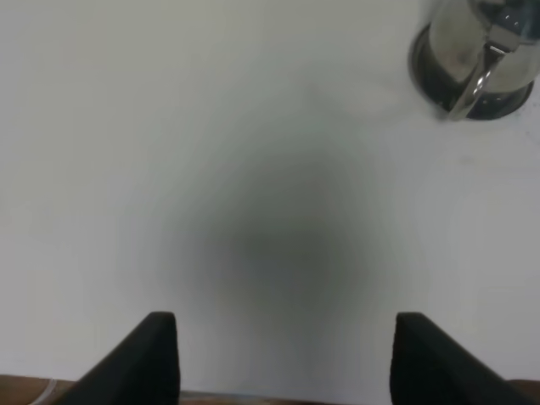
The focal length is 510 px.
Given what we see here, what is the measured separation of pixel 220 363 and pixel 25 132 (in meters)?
0.216

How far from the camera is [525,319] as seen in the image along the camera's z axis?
1.128 feet

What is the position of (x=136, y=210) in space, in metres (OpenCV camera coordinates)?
(-0.093, 0.005, 0.359)

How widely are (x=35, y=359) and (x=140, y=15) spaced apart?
0.262 meters

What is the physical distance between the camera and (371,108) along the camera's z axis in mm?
386

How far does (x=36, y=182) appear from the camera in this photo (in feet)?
1.199

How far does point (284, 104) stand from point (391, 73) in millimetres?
87

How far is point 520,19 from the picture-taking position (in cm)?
30.2

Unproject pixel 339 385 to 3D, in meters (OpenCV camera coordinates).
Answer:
(0.044, 0.117, 0.330)

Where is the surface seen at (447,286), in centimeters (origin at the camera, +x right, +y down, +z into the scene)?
(11.9, 5.7, 34.8)

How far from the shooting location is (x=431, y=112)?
387mm

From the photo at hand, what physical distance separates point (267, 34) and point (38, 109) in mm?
180

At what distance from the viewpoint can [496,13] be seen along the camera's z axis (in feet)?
0.999

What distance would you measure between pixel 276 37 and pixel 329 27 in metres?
0.043

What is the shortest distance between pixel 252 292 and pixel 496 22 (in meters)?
0.224

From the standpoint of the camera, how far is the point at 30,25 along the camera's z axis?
40.4 centimetres

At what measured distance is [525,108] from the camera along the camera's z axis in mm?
391

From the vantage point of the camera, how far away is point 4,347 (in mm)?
334
